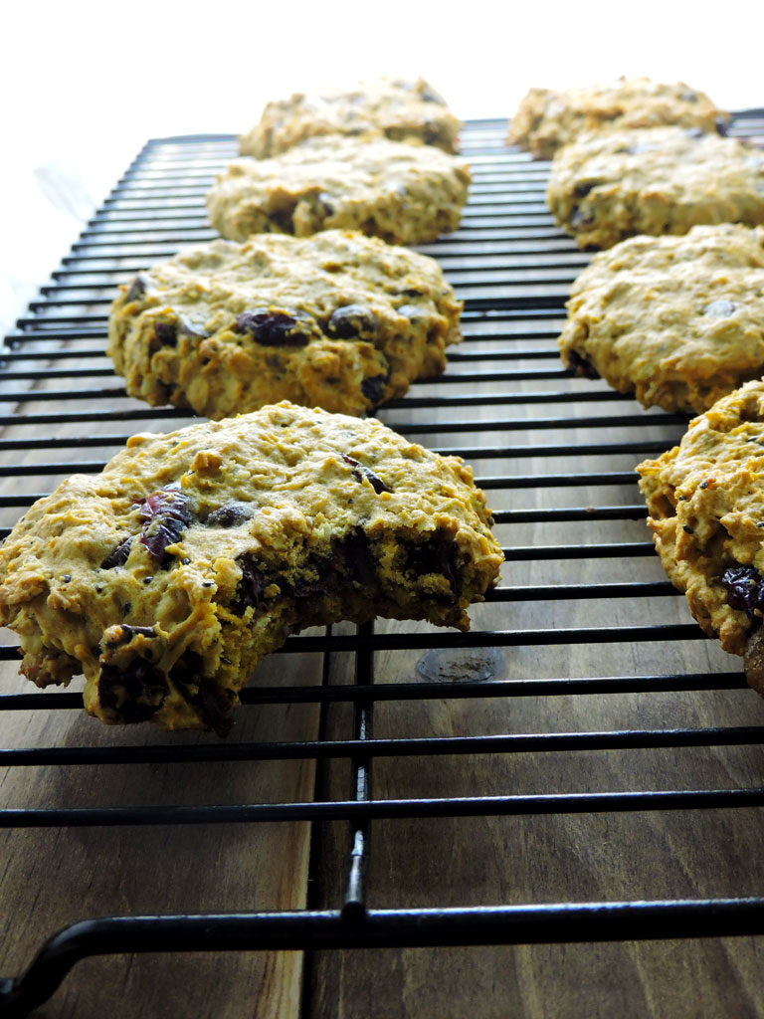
How far apart are the cookie at (283, 325) and the dried cranberry at (164, 519) in real space, point to point? Roughly is fine. Answer: roughly 69 millimeters
How far back from the lens is the cookie at (283, 325)? Roughly is fine. Answer: roughly 268 millimeters
Is the dried cranberry at (164, 519) small enough across to fit a 20 millimeters opening? (Y/N) Answer: Y
The dried cranberry at (164, 519) — depth? Roughly is fine. Answer: roughly 213 millimeters
Longest visible extent of the cookie at (283, 325)? Roughly is fine. Answer: roughly 72 millimeters
